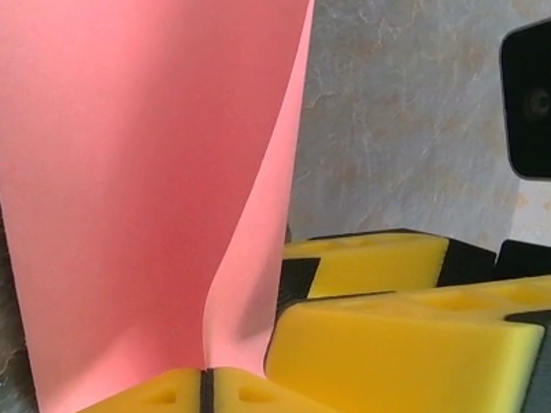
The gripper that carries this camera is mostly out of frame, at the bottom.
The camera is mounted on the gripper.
- left-right and up-down from the gripper axis to the paper near [124, 140]: left by 1.5 cm and up by 3.8 cm
- the paper near [124, 140] offset from the gripper tips along pointing direction: 2.4 cm
